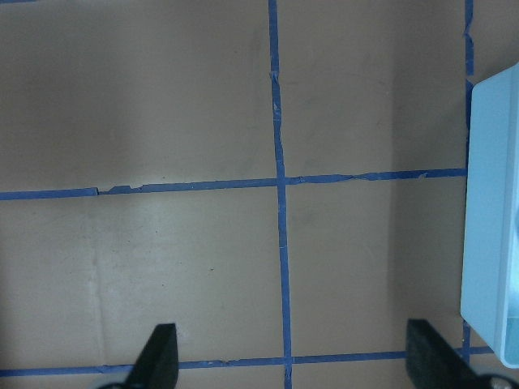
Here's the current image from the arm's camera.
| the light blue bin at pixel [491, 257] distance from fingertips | 0.35 m |
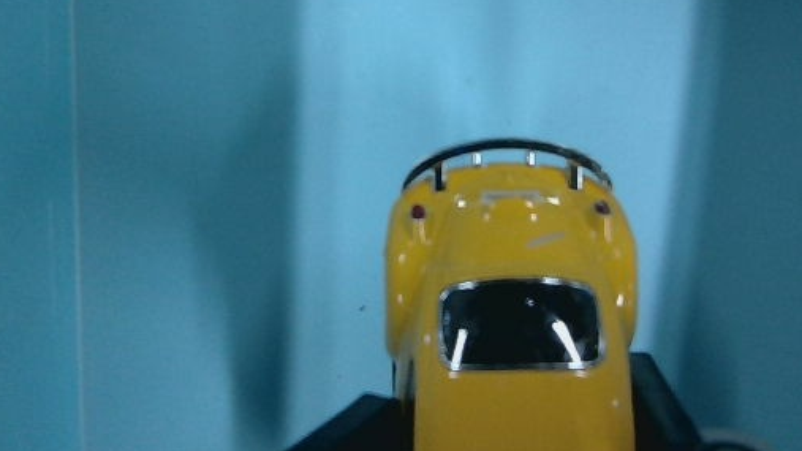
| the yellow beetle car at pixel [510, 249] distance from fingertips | 0.05 m |
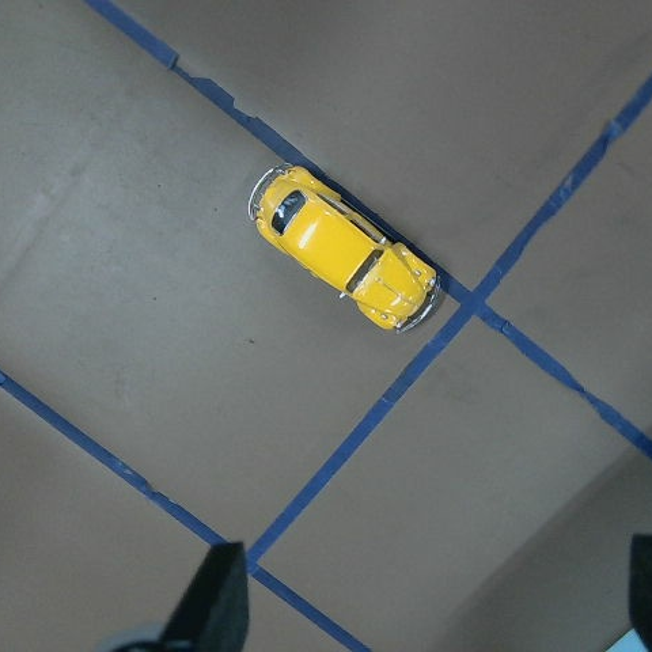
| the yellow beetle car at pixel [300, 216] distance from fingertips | 0.23 m |
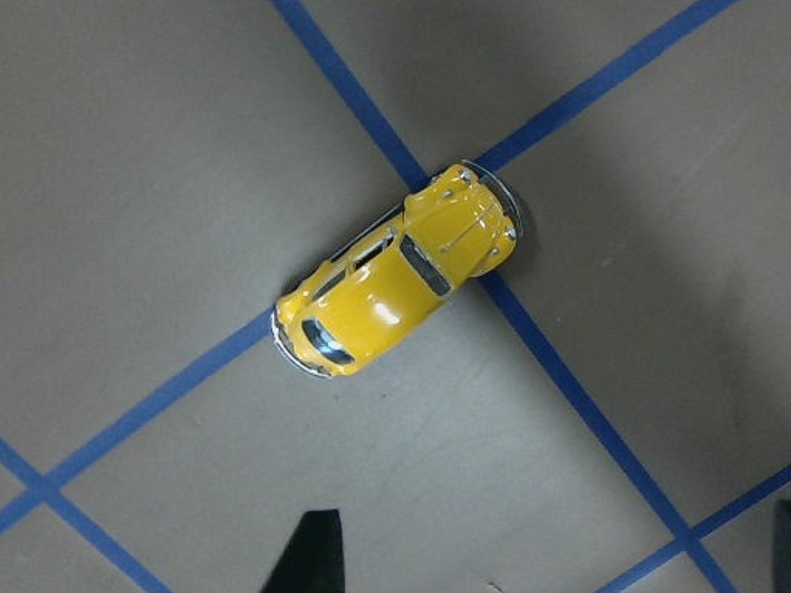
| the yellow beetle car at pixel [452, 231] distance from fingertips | 0.16 m |
